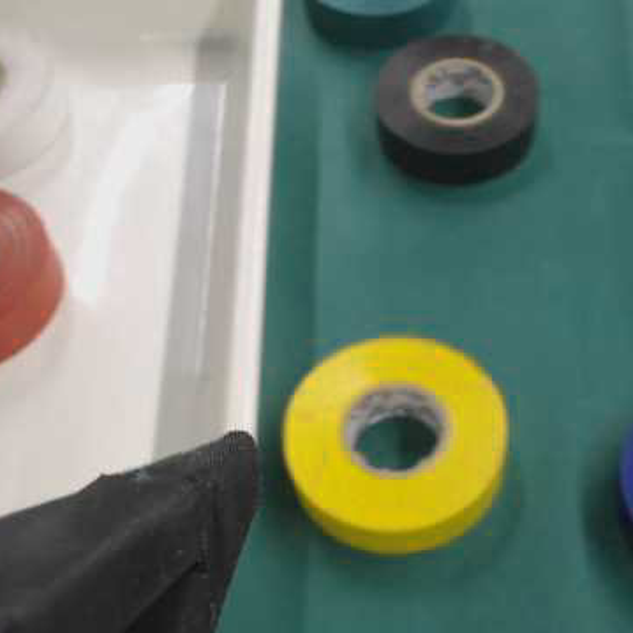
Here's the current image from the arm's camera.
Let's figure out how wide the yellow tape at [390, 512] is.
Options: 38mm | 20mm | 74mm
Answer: 74mm
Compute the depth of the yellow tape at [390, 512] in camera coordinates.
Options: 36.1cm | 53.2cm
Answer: 36.1cm
